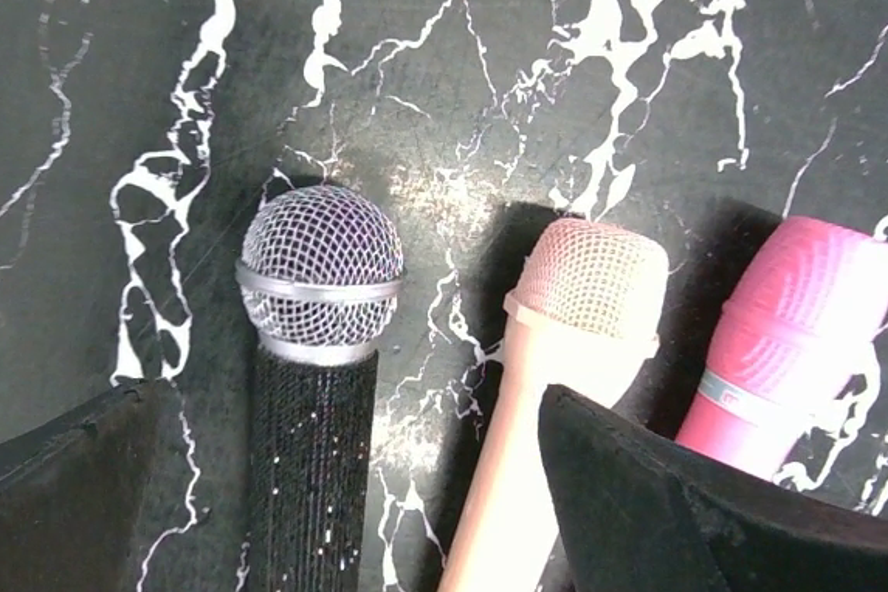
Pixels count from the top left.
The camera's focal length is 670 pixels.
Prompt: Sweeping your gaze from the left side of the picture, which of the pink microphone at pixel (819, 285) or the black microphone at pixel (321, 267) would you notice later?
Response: the pink microphone

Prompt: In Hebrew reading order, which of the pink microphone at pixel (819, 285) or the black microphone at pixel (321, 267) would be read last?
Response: the black microphone

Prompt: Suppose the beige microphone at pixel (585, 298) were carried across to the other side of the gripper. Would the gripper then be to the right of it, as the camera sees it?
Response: yes

